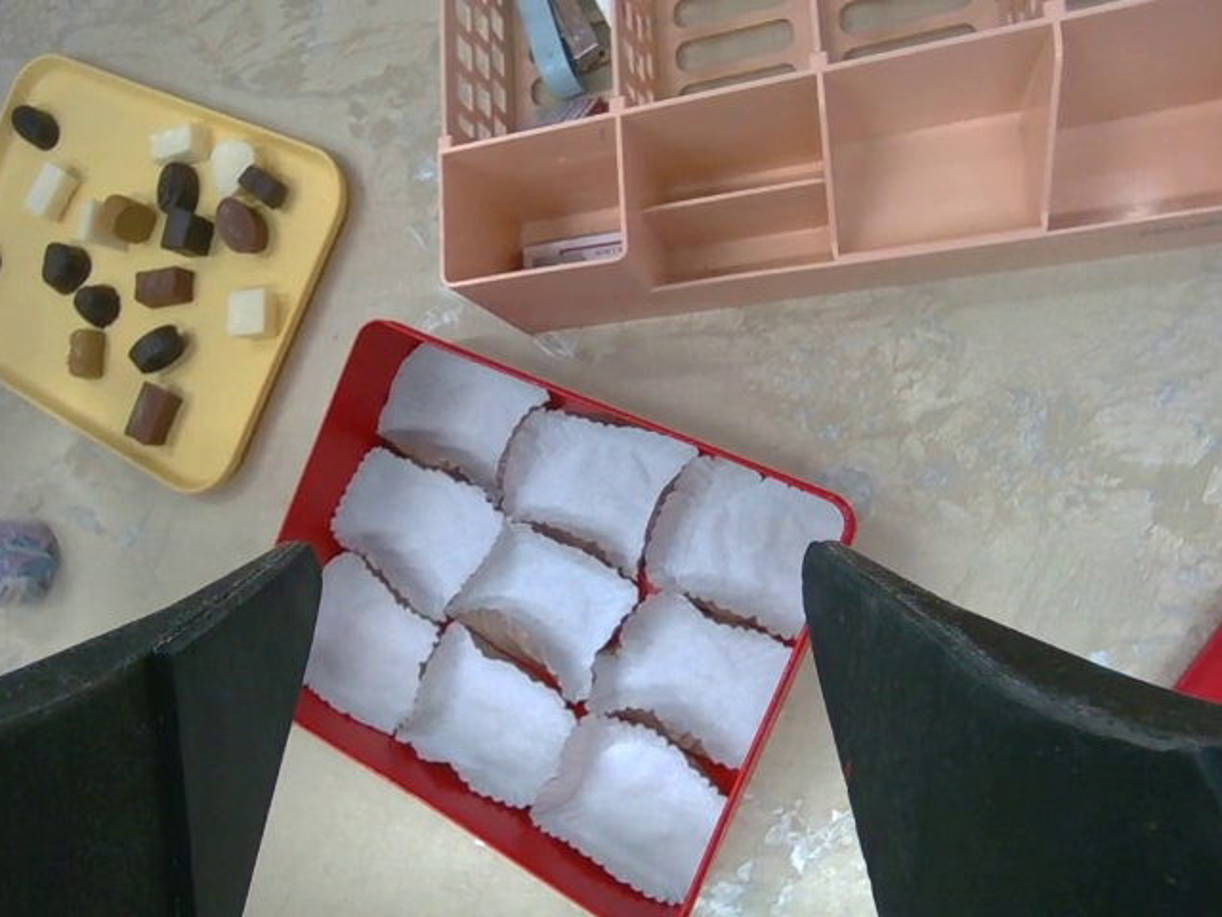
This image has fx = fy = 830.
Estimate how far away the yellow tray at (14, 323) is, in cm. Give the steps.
Actual size ≈ 22.3 cm
Opposite edges: (65, 421), (197, 106)
Size in the image = √((197 − 65)² + (421 − 106)²) = 342 px
Depth = focal length × actual size ÷ size in the image = 830 × 22.3 ÷ 342 = 54.1 cm
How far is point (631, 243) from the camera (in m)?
0.341
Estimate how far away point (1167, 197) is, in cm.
34.5
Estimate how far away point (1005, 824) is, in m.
0.081
